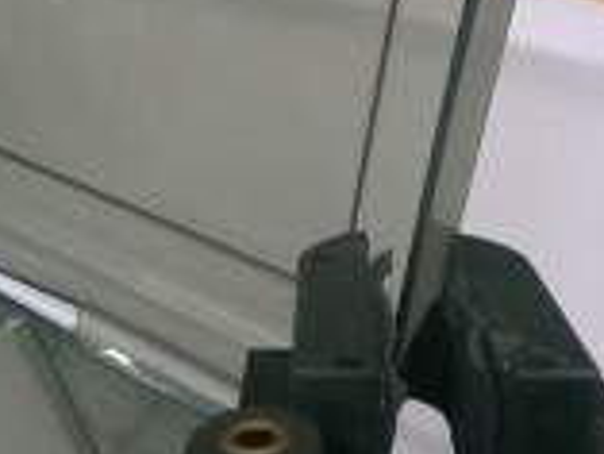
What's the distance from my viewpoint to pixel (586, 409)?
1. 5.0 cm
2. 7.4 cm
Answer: 2
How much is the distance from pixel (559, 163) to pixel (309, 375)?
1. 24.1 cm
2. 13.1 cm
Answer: 2
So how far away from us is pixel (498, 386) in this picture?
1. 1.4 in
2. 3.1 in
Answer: 2
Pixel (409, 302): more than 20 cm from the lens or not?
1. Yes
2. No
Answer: 2
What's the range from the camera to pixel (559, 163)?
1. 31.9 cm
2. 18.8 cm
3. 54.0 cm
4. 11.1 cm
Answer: 2
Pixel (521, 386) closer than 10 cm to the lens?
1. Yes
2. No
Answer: 1
